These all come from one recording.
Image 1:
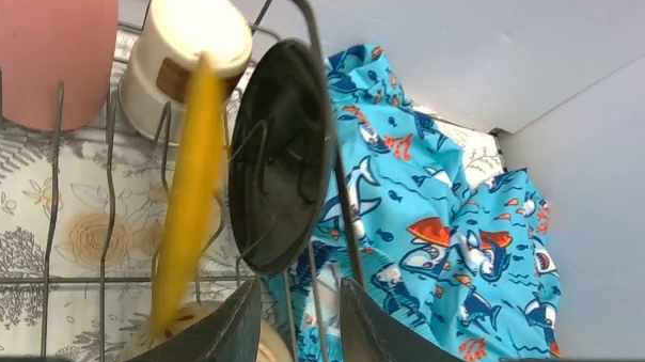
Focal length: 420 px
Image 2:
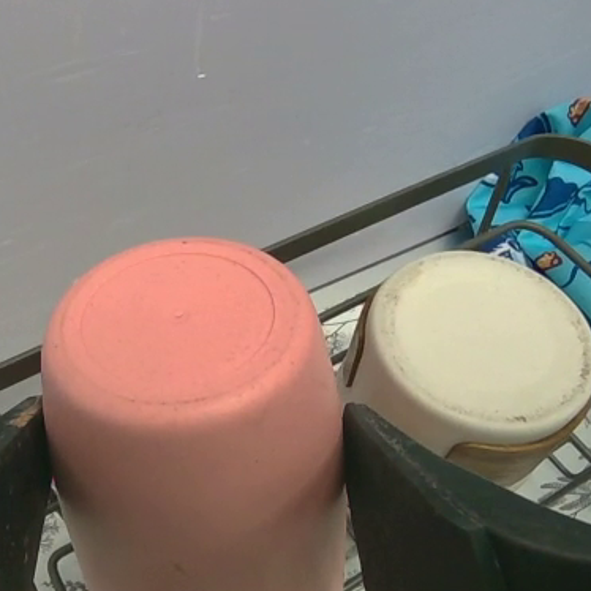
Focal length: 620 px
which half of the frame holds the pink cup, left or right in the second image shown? left
